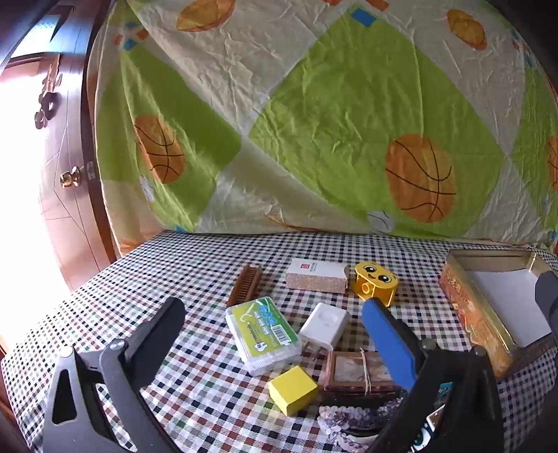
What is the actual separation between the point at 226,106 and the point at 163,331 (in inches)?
14.88

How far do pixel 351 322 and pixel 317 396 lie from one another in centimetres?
9.7

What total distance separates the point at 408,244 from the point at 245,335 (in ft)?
1.152

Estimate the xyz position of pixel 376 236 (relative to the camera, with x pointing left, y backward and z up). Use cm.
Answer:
(-21.3, -40.0, 0.3)

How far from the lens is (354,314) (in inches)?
8.80

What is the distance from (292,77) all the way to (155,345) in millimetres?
380

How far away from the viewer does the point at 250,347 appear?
0.165m

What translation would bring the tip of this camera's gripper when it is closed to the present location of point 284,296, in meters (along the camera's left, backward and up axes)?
(-0.016, -0.133, -0.038)

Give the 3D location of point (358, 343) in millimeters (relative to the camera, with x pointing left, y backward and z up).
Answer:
(-86, -184, -106)

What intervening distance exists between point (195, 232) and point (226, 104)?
0.911ft

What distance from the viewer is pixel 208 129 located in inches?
14.21

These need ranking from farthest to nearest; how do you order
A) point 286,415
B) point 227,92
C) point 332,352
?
point 227,92, point 332,352, point 286,415

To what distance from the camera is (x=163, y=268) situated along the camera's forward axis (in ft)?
1.120

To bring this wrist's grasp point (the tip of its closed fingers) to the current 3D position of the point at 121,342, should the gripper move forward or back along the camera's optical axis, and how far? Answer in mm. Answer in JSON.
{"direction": "back", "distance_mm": 68}

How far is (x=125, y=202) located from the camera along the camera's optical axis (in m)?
0.475

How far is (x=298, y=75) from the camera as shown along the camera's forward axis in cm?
27.3

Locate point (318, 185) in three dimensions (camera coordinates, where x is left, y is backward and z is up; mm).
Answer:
(-82, -366, 95)

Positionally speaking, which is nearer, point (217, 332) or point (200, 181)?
point (217, 332)

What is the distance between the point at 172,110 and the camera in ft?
1.126

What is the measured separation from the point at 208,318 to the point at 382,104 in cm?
40.2

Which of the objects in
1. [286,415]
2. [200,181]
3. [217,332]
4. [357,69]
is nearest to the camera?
[286,415]

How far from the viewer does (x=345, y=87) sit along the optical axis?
266 millimetres

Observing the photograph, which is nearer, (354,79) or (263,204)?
(354,79)

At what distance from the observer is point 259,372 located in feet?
0.522

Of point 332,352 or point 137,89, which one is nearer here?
point 332,352

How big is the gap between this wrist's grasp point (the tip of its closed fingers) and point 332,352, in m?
0.091

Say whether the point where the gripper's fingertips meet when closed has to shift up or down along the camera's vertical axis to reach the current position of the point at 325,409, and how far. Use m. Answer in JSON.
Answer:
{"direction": "down", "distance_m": 0.082}
